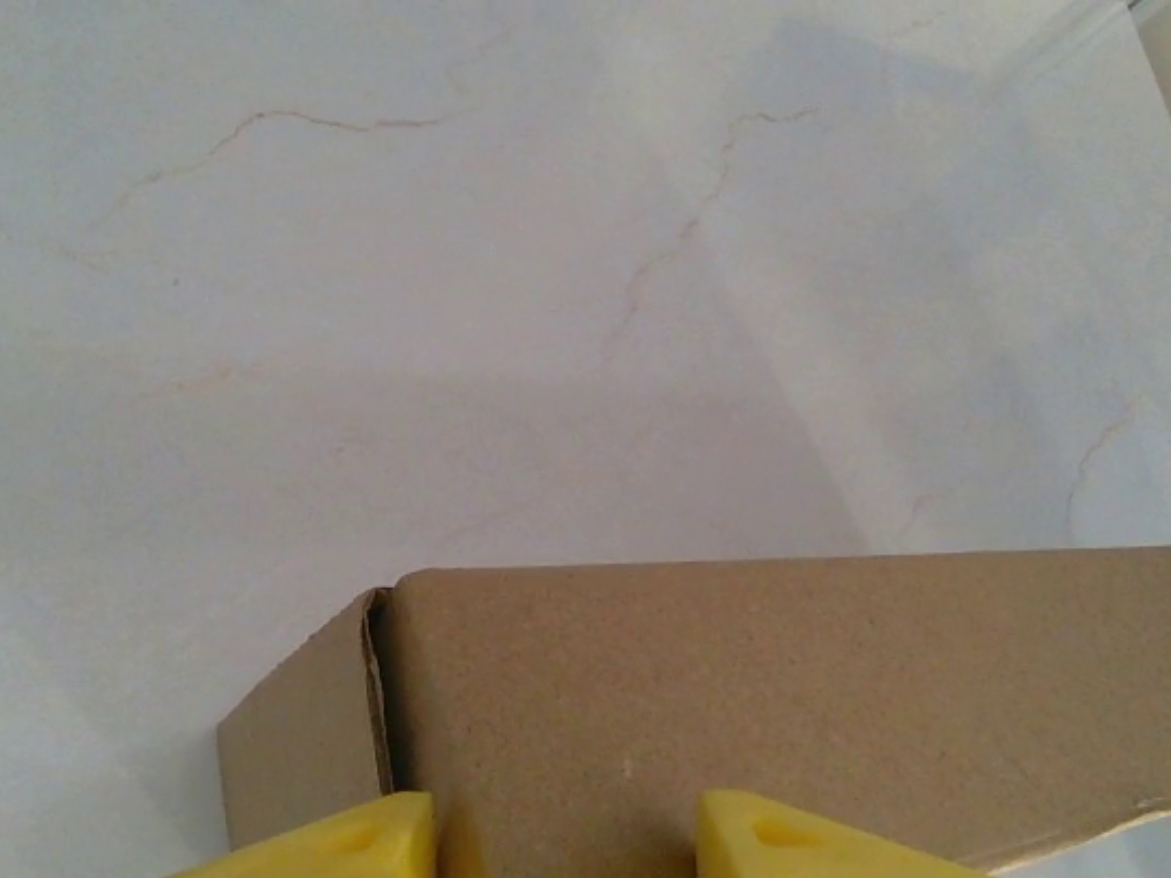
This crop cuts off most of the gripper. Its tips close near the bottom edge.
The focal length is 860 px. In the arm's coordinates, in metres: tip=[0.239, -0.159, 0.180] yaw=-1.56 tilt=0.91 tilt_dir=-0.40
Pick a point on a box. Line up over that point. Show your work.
Box: pixel (989, 709)
Spot straight below the gripper: (563, 836)
Error right in the picture ~ 0.077 m
Error up in the picture ~ 0.018 m
Picture right, in the arm's axes = (cos(yaw), sin(yaw)) = (cos(-1.56), sin(-1.56)) = (0.011, -1.000)
Picture up, in the arm's axes = (-sin(yaw), cos(yaw)) = (1.000, 0.011)
Move = error right * picture right + error up * picture up = 0.077 * (0.011, -1.000) + 0.018 * (1.000, 0.011) = (0.019, -0.077) m
Goal = tip + move = (0.239, -0.159) + (0.019, -0.077) = (0.258, -0.236) m
Distance to move = sqrt(0.019**2 + (-0.077)**2) = 0.079 m
Lined up before moving (within 0.02 m)? 0.079 >= 0.02, so no
